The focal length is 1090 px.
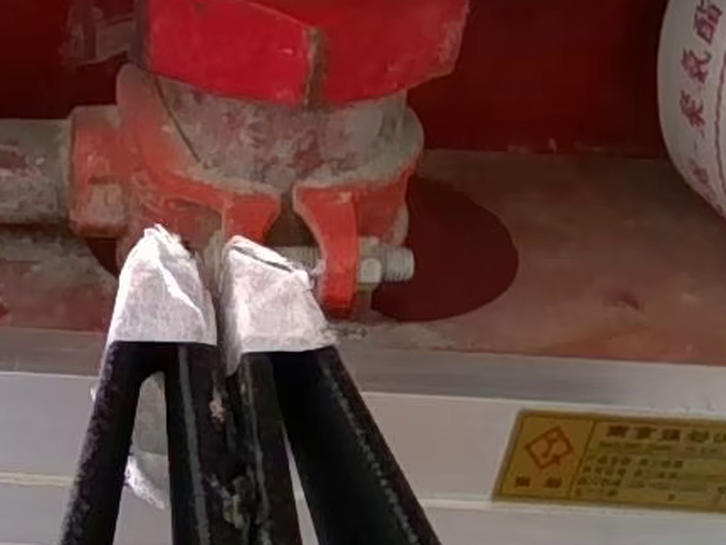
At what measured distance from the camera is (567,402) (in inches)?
12.03

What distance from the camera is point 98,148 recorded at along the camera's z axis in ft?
1.072

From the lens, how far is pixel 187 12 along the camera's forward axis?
0.285m

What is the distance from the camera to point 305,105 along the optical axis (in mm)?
291

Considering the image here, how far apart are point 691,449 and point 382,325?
9.0cm

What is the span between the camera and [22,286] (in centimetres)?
33.3

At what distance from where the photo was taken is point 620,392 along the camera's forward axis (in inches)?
12.30

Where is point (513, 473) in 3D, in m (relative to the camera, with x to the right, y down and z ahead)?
(0.040, 0.056, 0.317)

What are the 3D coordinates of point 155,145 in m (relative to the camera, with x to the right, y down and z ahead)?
(-0.059, -0.036, 0.315)

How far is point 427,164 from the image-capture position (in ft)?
1.403

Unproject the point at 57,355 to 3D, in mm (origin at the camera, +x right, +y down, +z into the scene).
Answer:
(-82, 23, 289)

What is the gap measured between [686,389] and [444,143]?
158 millimetres

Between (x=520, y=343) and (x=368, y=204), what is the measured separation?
0.211 ft

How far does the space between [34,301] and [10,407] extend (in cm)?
5.0

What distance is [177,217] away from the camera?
0.317 m

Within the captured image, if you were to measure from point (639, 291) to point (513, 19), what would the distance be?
107 mm

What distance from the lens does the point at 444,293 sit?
36.3 cm
